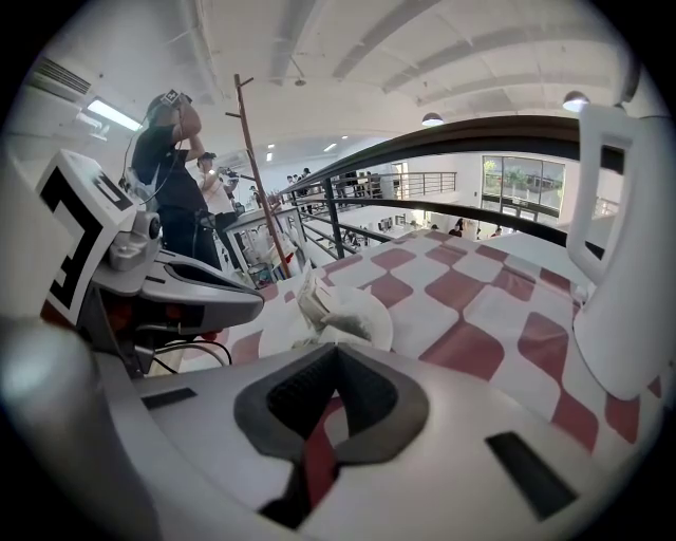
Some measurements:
pixel column 311, row 285/pixel column 261, row 135 farther from lens ... pixel column 261, row 135
measured depth of pixel column 219, row 316 ... 105 mm
pixel column 444, row 341 to pixel column 432, row 160 dist ... 7194 mm
direct distance pixel column 219, row 316–pixel column 203, row 276 ... 50 mm
